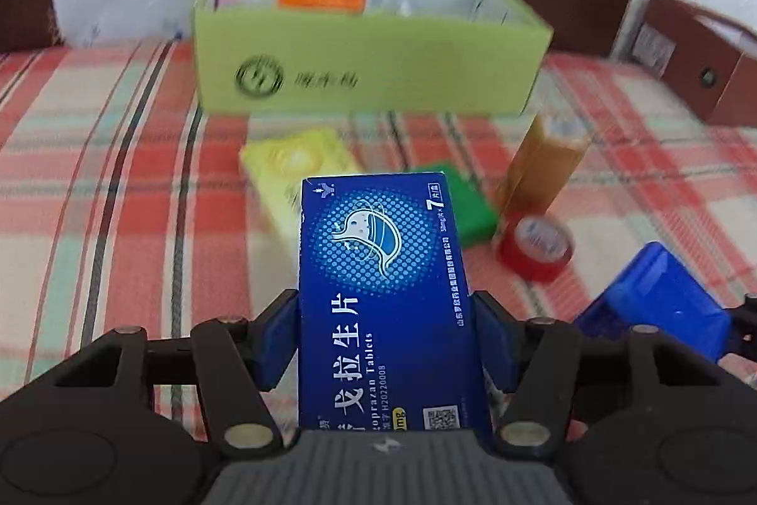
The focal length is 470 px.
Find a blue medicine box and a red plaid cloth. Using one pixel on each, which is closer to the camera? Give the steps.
Blue medicine box: at (386, 352), depth ≈ 12.8 cm
Red plaid cloth: at (78, 198), depth ≈ 25.8 cm
Depths: 12.8 < 25.8
Answer: blue medicine box
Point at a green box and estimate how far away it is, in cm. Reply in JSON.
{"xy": [467, 55], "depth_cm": 34.8}
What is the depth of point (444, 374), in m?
0.124
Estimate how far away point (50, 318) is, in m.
0.196
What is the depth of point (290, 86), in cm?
33.7
